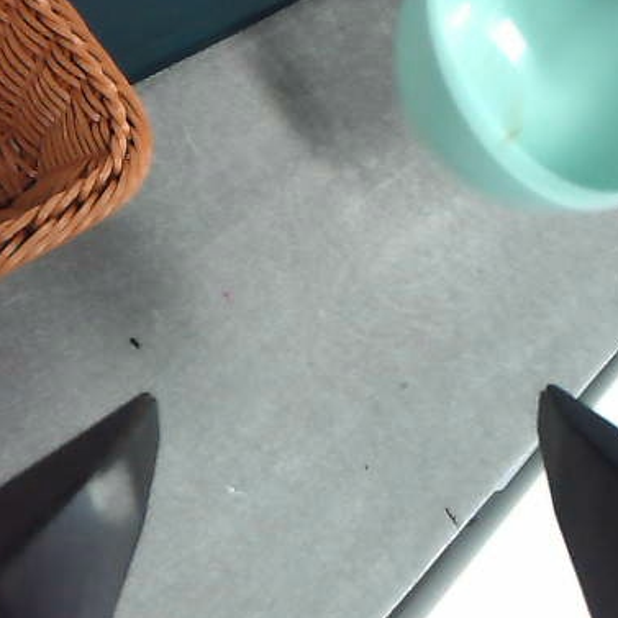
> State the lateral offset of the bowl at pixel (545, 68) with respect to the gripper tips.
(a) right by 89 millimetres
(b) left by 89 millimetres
a
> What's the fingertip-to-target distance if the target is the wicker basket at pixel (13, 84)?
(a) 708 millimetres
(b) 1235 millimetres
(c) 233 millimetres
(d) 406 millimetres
c
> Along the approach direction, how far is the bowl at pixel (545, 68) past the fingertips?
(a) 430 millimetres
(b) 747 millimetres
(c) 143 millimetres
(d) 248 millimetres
d
